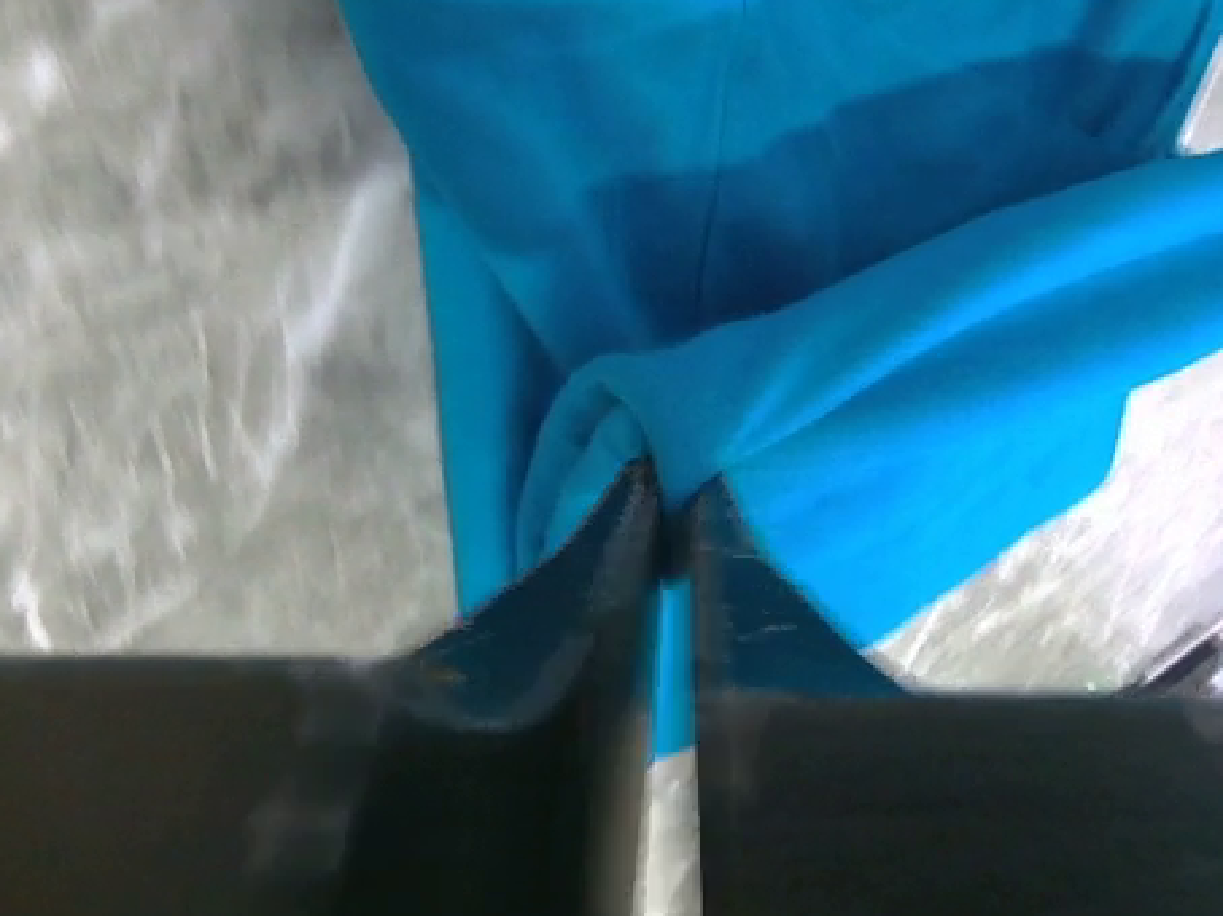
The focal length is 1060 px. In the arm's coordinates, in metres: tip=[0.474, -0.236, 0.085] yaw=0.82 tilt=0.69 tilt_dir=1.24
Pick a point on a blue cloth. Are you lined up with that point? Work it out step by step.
Blue cloth: at (785, 30)
Where the gripper would land if lowered vertically: (595, 408)
Gap right in the picture ≈ 0.068 m
Gap up in the picture ≈ 0.035 m
Picture right, in the arm's axes = (cos(yaw), sin(yaw)) = (cos(0.82), sin(0.82)) = (0.682, 0.731)
Picture up, in the arm's axes = (-sin(yaw), cos(yaw)) = (-0.731, 0.682)
Move = gap right × picture right + gap up × picture up = 0.068 × (0.682, 0.731) + 0.035 × (-0.731, 0.682) = (0.021, 0.074) m
Goal = tip + move = (0.474, -0.236) + (0.021, 0.074) = (0.495, -0.162) m
Distance to move = √(0.021² + 0.074²) = 0.077 m
Lined up (within 0.02 m)? 0.077 ≥ 0.02, so no
